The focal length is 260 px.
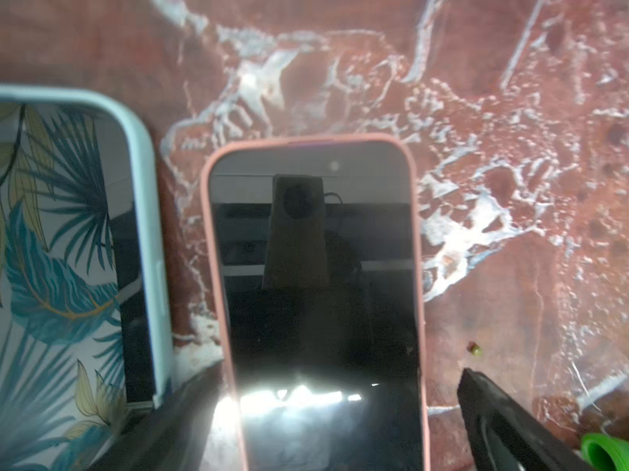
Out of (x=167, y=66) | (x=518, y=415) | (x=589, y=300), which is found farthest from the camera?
(x=589, y=300)

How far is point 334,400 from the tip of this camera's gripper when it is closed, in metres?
0.02

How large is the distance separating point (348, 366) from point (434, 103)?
10.7 cm

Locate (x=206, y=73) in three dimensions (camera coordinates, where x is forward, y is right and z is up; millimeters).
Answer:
(95, -37, 53)

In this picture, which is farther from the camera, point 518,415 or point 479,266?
point 479,266

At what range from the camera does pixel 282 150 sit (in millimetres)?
100

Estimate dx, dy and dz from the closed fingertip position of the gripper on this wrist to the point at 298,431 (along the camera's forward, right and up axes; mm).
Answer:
(14, -15, -25)

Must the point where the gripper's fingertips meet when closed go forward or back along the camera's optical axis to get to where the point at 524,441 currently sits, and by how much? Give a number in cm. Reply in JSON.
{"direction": "back", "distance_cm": 3.2}

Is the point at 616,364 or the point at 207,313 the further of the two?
the point at 616,364

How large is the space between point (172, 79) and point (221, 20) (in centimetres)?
2.5

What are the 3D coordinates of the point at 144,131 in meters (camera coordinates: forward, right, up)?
(0.090, -0.054, 0.031)

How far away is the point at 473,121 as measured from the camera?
4.16 inches

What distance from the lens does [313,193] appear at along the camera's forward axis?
4.01 inches

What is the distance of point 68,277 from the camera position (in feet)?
0.30

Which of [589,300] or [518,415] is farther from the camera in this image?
[589,300]

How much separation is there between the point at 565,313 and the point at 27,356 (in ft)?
0.71

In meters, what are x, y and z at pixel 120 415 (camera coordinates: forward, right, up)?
(0.099, -0.067, -0.059)

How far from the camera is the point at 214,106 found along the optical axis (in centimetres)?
9.6

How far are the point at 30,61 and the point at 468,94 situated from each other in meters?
0.15

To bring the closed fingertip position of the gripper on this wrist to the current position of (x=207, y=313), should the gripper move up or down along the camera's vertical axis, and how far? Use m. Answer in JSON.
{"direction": "up", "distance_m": 0.022}

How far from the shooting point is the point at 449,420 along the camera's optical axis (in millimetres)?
120

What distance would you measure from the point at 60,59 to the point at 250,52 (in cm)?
5.8

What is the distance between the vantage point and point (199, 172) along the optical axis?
9.8 centimetres

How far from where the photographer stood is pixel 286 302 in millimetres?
104

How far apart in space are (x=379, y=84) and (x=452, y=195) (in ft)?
0.17

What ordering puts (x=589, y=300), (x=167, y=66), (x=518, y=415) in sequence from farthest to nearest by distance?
(x=589, y=300) > (x=167, y=66) > (x=518, y=415)

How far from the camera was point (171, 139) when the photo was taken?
9.6 cm
